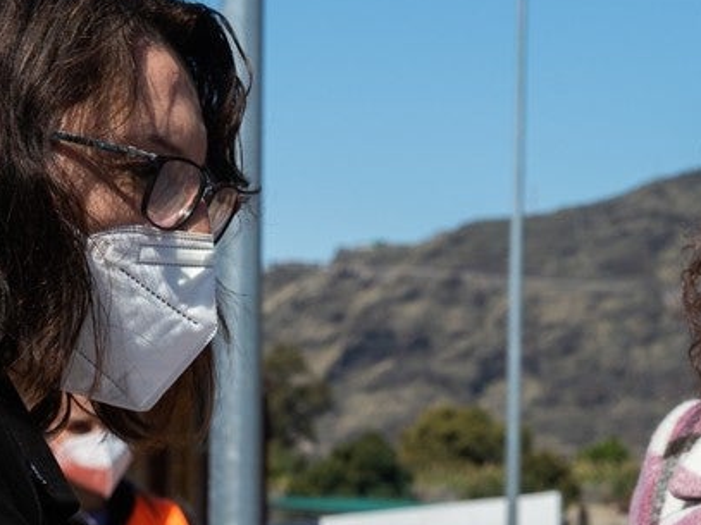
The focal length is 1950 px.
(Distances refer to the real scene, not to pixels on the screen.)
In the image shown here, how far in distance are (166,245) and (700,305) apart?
135 centimetres

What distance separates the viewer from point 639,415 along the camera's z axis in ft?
203

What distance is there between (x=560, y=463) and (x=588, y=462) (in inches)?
86.5

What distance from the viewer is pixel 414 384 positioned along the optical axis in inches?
2802

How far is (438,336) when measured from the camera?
77.3 metres

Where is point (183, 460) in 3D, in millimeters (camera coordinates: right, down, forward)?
(-1176, 1401, 13891)

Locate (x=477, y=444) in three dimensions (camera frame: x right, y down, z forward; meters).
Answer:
(2.53, 3.62, 38.62)

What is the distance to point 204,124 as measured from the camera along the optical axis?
213 cm

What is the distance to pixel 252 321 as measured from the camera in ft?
18.4

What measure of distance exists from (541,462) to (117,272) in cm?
3187

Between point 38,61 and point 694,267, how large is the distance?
1.54 m

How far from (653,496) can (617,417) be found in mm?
59957

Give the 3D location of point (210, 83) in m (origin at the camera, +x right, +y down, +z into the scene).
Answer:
(-0.15, -0.20, 2.18)

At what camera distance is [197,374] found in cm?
235

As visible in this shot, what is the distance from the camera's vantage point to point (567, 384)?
68.0 m

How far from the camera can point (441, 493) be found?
34.6 metres

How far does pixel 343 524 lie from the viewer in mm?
20074

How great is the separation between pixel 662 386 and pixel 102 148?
65.3m
